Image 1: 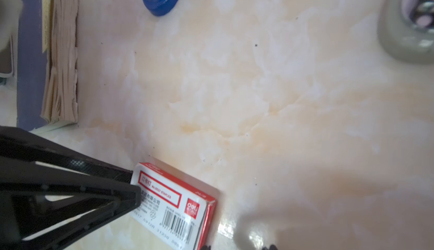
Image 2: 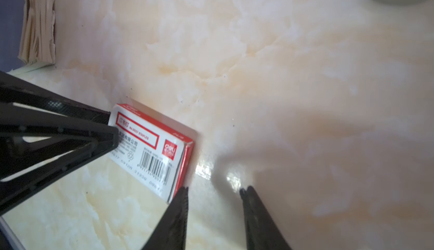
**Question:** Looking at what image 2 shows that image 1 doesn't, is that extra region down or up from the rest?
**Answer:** down

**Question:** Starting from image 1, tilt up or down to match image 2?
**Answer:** down

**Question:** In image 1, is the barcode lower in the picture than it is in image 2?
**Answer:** yes

